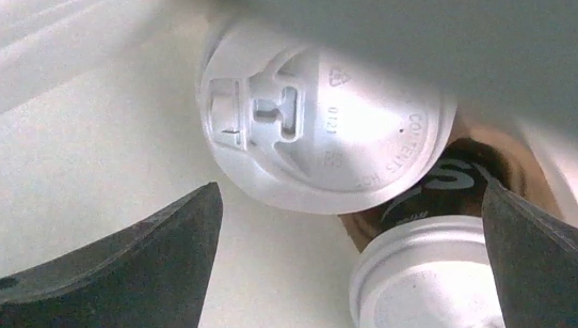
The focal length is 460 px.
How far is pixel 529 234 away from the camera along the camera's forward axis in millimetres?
103

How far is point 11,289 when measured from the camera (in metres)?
0.08

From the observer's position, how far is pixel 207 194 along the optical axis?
138 mm

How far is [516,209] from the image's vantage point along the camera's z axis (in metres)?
0.11

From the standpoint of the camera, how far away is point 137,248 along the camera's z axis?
9.8 cm

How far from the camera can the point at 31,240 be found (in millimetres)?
332

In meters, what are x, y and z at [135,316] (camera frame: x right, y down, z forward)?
(-0.029, 0.030, 0.096)

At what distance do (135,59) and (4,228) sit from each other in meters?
0.15

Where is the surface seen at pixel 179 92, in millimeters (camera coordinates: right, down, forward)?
(-63, -42, 281)

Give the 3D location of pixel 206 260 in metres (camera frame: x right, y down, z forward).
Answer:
(-0.023, 0.027, 0.138)

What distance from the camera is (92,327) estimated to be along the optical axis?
0.267ft

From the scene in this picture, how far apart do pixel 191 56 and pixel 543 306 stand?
0.741ft

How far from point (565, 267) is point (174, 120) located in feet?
0.80

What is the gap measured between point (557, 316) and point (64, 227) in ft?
1.02

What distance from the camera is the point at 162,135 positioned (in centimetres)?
29.4

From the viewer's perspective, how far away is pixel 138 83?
11.12 inches
